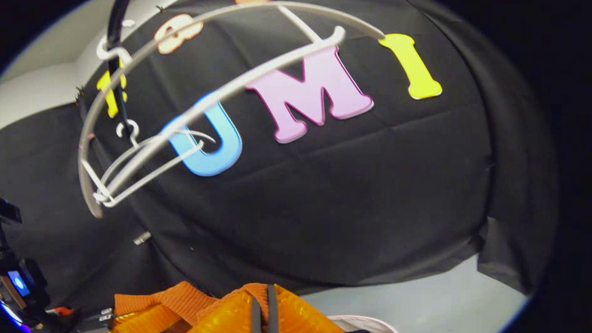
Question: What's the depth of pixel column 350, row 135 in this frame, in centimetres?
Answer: 61.1 cm

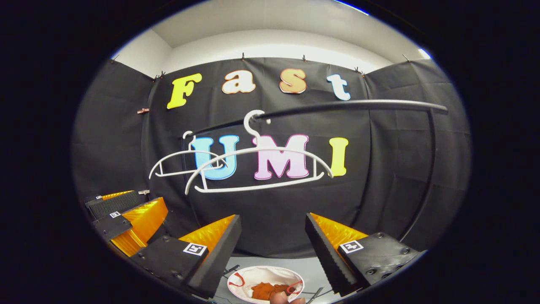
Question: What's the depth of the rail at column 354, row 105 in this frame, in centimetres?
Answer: 16.8 cm

